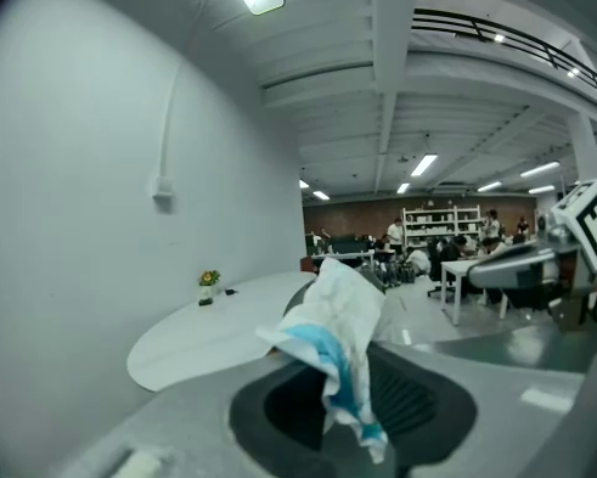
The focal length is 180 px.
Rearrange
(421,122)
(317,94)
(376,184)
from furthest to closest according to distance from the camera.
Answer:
(376,184) → (421,122) → (317,94)

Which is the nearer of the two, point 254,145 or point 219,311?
point 219,311

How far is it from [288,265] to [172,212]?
4.478ft

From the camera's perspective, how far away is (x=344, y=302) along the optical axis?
0.348ft

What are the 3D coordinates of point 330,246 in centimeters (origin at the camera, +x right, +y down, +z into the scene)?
(75.1, 17.2, 434.5)

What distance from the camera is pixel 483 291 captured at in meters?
1.83

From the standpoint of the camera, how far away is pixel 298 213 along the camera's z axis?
8.002ft

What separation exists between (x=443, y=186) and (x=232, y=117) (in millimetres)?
5349

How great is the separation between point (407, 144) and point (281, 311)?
3474 millimetres

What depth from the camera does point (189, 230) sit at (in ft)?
3.18

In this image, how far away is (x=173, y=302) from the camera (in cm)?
81.9

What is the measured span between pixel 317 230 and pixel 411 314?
3.59 metres

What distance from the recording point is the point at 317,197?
526.9cm

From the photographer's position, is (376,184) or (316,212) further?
(316,212)

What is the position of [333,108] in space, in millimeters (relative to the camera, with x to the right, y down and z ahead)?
(375, -1648, 2034)

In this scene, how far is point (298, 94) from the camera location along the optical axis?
5.076 feet

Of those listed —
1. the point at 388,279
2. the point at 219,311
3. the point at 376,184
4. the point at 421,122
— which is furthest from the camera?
the point at 376,184

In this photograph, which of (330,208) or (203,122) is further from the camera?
(330,208)

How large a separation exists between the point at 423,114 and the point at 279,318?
2.88 meters

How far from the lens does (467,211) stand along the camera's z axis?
384.1cm

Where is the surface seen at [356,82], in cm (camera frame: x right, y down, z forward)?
(45.5, -145.1, 134.4)

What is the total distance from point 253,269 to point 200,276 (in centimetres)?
51.1

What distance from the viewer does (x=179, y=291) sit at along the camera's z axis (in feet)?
2.84
